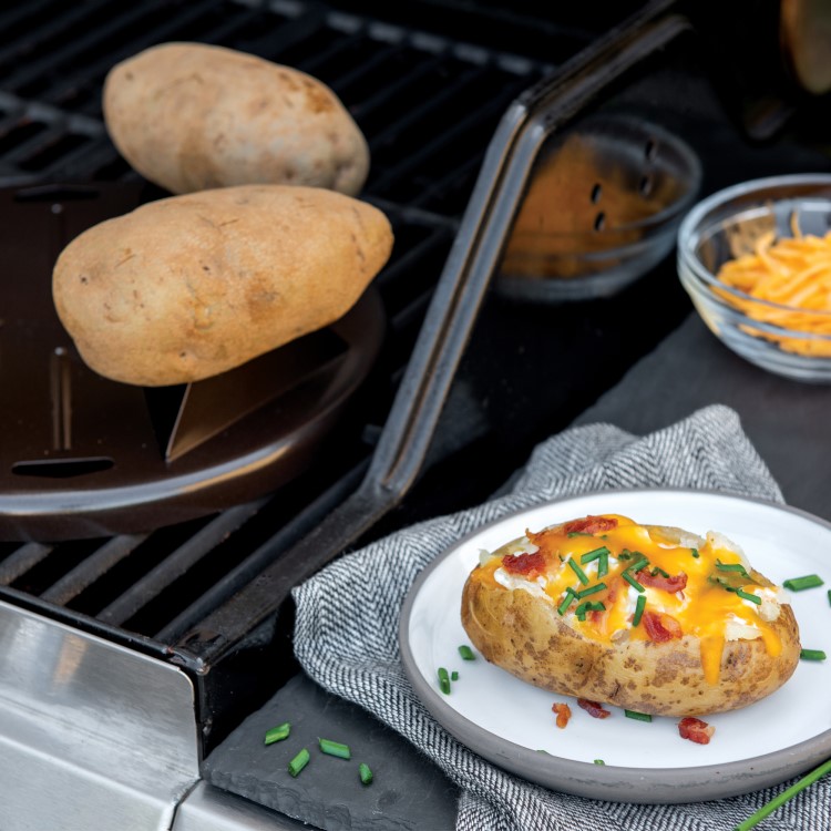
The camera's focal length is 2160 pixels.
Find the true width of the split baked potato near (634,617).

58 mm.

Find the true width of the raw russet potato near (215,278).

66 mm.

Along its longest axis, how long is the split baked potato near (634,617)?

109 mm.

Please tell me how long the raw russet potato near (215,278) is.

129 mm.

How far away from the viewer does the bacon bit near (588,525) sit?

730 mm.

Report the depth value at the raw russet potato near (215,278).

809 mm.

